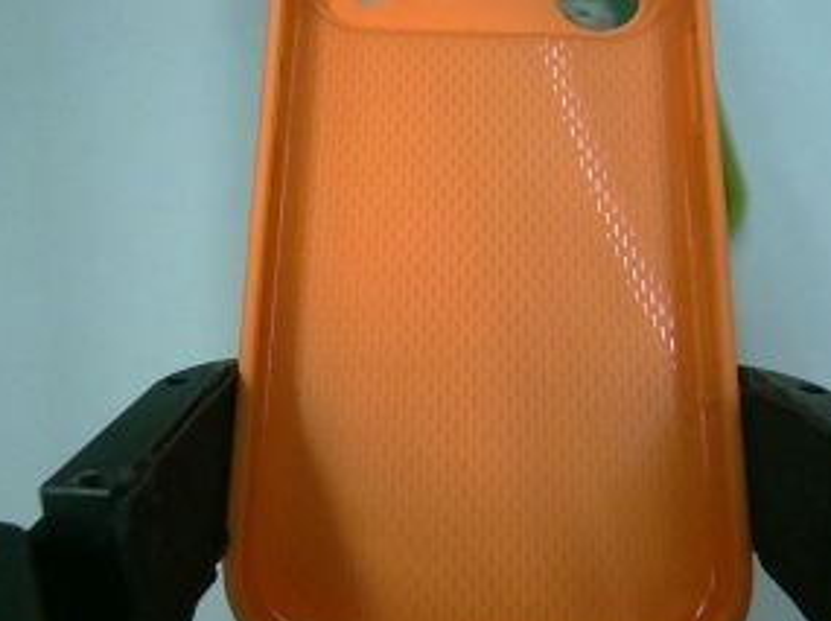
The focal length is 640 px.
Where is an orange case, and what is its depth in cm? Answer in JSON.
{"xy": [491, 491], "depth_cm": 8.6}
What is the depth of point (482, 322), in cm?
9.1
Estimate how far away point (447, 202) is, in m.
0.095
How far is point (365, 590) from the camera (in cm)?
8.4
